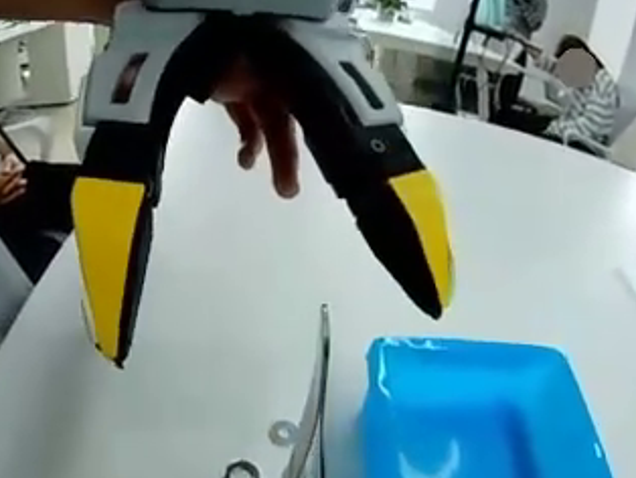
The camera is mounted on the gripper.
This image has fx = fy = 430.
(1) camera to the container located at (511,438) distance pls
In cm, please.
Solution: 22.1 cm
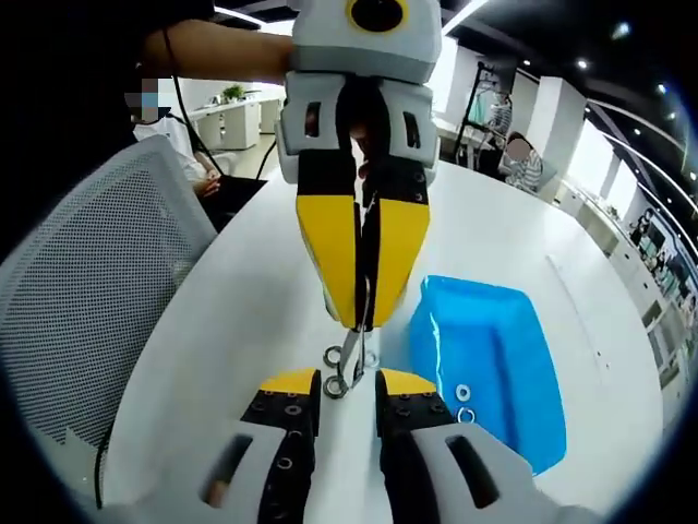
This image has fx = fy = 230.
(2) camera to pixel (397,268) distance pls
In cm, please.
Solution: 8.0 cm
